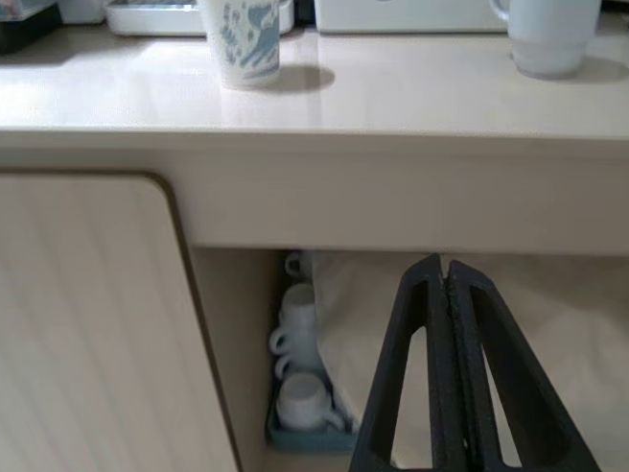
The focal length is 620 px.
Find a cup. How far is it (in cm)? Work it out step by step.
Position in the image: (549, 13)
Endpoints: (506, 23), (596, 23)
Apparent span = 596 - 506 = 90 px
True span: about 7.6 cm
Distance = focal length * true span / apparent span = 620 * 7.6 / 90 = 52.4 cm
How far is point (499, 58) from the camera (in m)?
0.593
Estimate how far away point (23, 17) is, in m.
0.578
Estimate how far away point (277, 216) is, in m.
0.515
